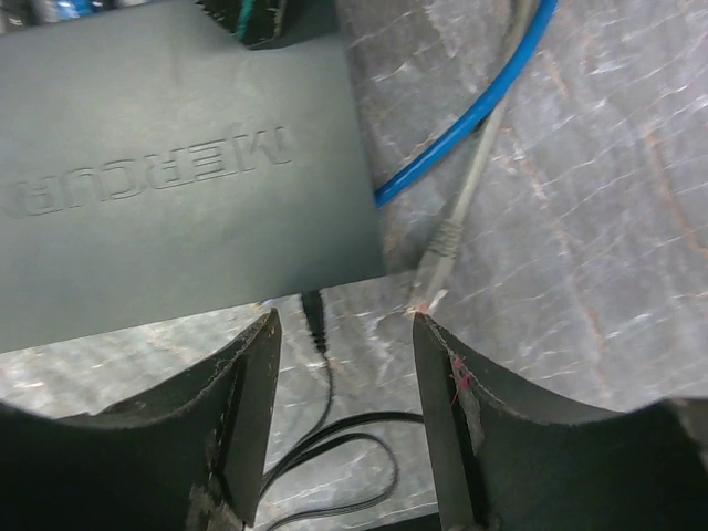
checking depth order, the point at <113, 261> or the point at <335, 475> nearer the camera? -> Weighing the point at <113, 261> against the point at <335, 475> for camera distance, the nearer is the point at <113, 261>.
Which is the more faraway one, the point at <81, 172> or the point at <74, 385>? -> Between the point at <81, 172> and the point at <74, 385>, the greater distance from the camera belongs to the point at <74, 385>.
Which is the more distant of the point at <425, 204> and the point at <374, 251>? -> Comparing the point at <374, 251> and the point at <425, 204>, the more distant object is the point at <425, 204>.
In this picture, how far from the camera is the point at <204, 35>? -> The point at <204, 35> is at a depth of 131 millimeters.
